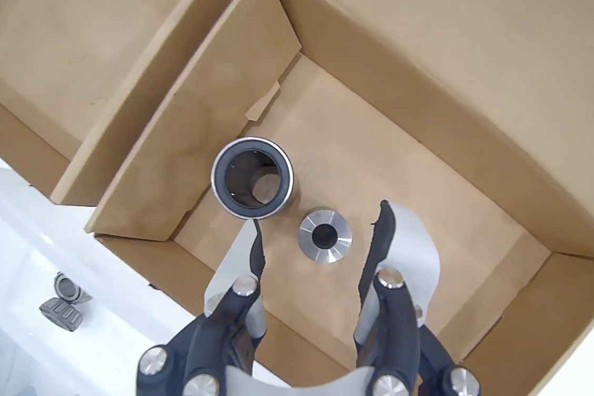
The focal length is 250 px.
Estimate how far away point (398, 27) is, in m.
0.136
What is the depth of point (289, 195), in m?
0.154
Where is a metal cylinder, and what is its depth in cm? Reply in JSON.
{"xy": [253, 180], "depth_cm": 20.6}
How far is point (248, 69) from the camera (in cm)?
17.8
